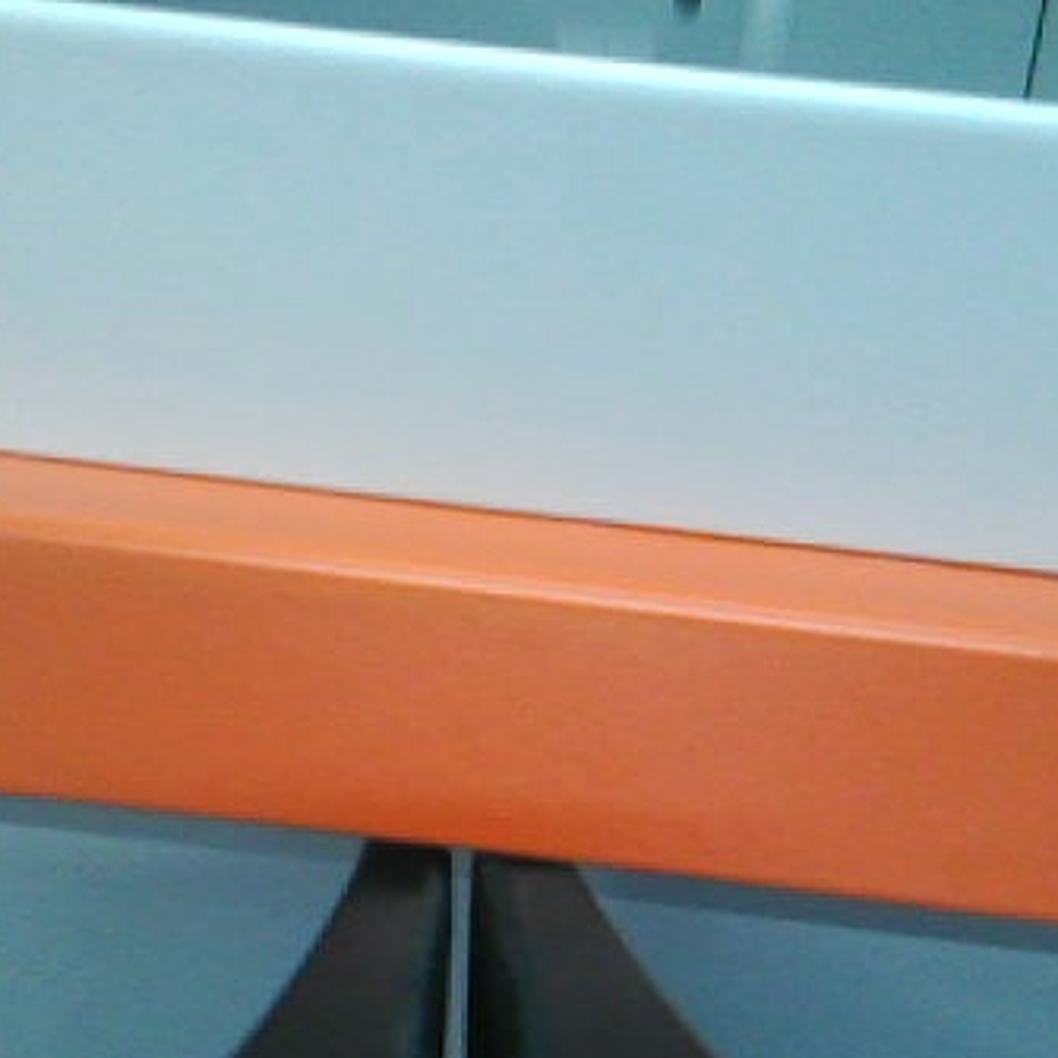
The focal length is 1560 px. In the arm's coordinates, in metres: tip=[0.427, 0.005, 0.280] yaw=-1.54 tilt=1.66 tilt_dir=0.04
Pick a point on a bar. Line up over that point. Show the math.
Bar: pixel (462, 677)
Going straight down, the gripper lands at: (467, 938)
Offset right in the picture ≈ -0.003 m
Offset up in the picture ≈ -0.004 m
Picture right, in the arm's axes = (cos(yaw), sin(yaw)) = (cos(-1.54), sin(-1.54)) = (0.031, -1.000)
Picture up, in the arm's axes = (-sin(yaw), cos(yaw)) = (1.000, 0.031)
Move = offset right × picture right + offset up × picture up = -0.003 × (0.031, -1.000) + (-0.004) × (1.000, 0.031) = (-0.004, 0.003) m
Target = tip + move = (0.427, 0.005) + (-0.004, 0.003) = (0.423, 0.008) m
Length of the move = √((-0.004)² + 0.003²) = 0.005 m
Lined up before the move (within 0.02 m)? 0.005 < 0.02, so yes
